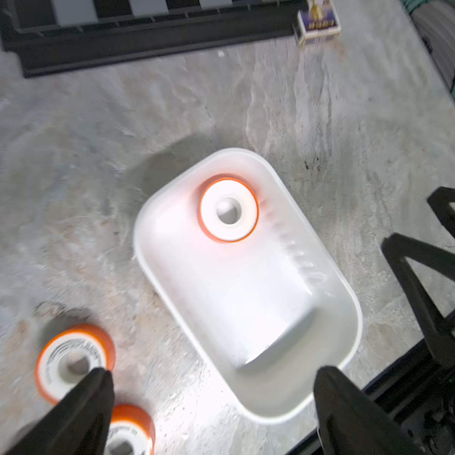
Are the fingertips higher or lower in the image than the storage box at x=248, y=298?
lower
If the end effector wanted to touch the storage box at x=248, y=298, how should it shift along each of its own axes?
4.2cm right / 12.4cm down / 18.3cm forward
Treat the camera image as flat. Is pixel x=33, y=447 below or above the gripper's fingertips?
below
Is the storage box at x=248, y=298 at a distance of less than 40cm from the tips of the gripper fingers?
yes
